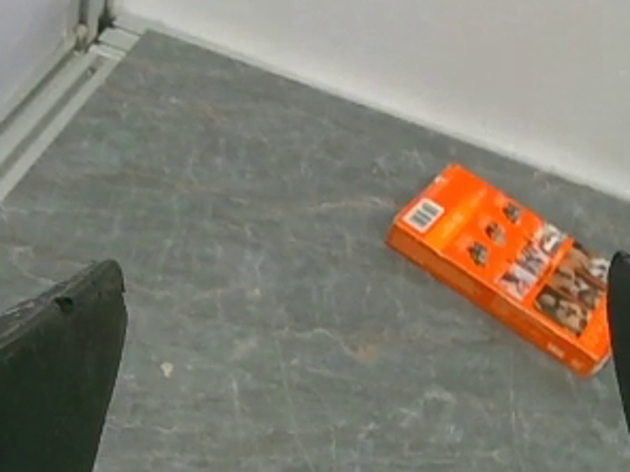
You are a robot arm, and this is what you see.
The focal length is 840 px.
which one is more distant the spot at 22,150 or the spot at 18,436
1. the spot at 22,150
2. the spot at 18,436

1. the spot at 22,150

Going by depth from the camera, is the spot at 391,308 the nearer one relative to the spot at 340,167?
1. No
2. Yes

2. Yes

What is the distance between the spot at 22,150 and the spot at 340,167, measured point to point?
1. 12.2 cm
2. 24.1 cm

2. 24.1 cm

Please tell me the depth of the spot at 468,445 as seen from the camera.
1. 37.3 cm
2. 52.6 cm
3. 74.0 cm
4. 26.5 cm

2. 52.6 cm

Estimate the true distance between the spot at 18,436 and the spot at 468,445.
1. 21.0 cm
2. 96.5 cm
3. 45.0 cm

3. 45.0 cm

